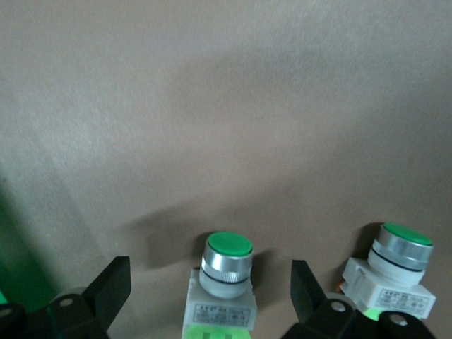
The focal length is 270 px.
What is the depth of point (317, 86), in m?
0.145
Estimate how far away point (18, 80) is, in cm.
13.5
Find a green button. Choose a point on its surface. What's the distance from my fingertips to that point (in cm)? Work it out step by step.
Where the fingertips would meet: at (211, 276), depth ~ 16.4 cm
Green button: at (229, 244), depth ~ 14.6 cm
Forward = object depth - fingertip depth = 14.6 - 16.4 = -1.8 cm
Right of the fingertips ~ 1.1 cm
Down from the fingertips ~ -2.4 cm
Total distance = sqrt(forward**2 + right**2 + down**2) = sqrt((-1.8)**2 + 1.1**2 + (-2.4)**2) = 3.2 cm
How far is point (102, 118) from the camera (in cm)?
14.2
